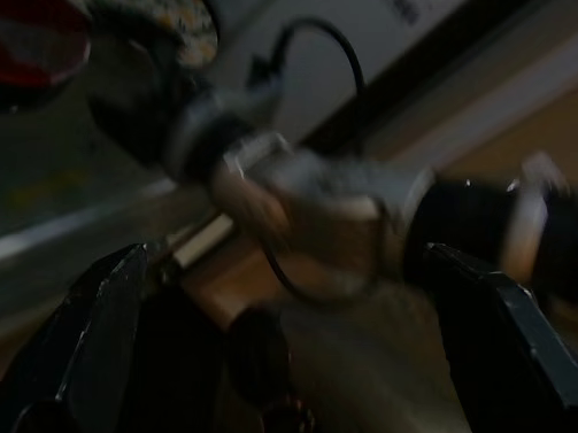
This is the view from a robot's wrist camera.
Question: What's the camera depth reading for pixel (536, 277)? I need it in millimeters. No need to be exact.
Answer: 210 mm

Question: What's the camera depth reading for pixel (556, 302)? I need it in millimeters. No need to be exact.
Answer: 216 mm

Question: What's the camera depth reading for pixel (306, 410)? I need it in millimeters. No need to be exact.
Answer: 373 mm

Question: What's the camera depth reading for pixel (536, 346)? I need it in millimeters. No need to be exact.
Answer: 74 mm

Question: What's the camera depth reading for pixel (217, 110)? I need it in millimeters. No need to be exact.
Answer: 276 mm

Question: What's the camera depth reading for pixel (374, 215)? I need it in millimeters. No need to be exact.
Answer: 231 mm

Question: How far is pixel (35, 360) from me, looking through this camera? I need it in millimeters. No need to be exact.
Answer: 68 mm

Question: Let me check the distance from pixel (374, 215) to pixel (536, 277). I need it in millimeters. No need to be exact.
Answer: 75 mm

